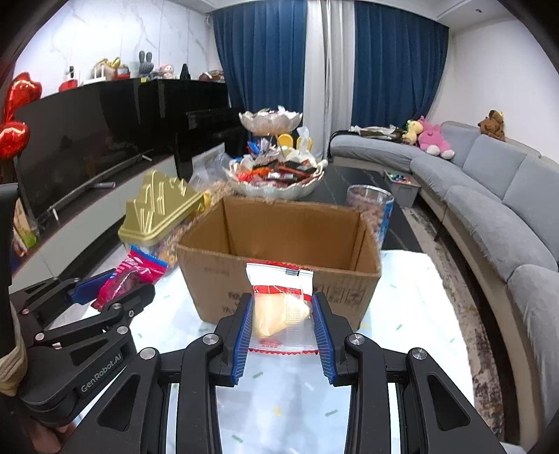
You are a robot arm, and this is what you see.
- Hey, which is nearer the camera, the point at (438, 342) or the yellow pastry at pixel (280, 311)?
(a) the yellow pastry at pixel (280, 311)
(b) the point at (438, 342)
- (a) the yellow pastry at pixel (280, 311)
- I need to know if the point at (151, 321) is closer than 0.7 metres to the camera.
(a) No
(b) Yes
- (b) Yes
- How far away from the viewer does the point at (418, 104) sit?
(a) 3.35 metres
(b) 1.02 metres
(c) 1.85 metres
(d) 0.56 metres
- (c) 1.85 metres
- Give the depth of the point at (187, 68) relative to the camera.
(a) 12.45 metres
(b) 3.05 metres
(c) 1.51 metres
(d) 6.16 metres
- (c) 1.51 metres
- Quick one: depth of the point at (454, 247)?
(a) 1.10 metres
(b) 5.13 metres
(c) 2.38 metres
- (a) 1.10 metres
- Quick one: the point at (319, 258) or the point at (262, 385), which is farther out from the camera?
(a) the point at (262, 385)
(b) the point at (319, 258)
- (b) the point at (319, 258)
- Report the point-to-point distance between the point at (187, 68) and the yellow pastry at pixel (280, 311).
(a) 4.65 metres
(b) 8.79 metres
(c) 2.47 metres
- (c) 2.47 metres
